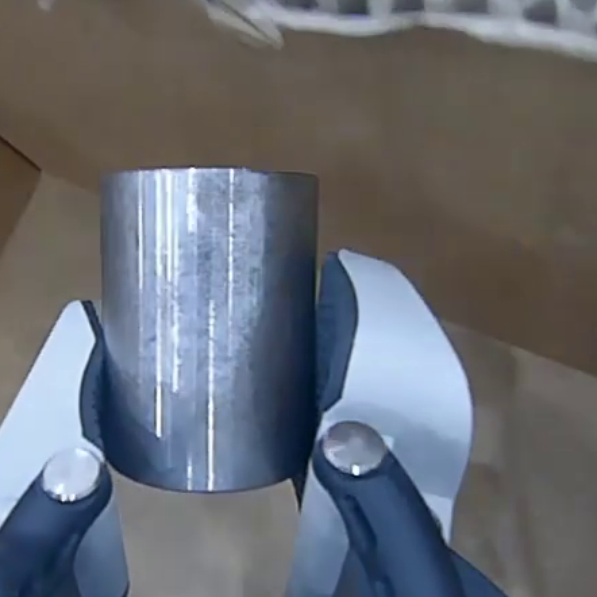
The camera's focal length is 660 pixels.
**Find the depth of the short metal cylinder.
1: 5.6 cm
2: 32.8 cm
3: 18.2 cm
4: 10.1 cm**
4

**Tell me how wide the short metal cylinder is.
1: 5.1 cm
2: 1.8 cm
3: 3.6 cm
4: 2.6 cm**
3

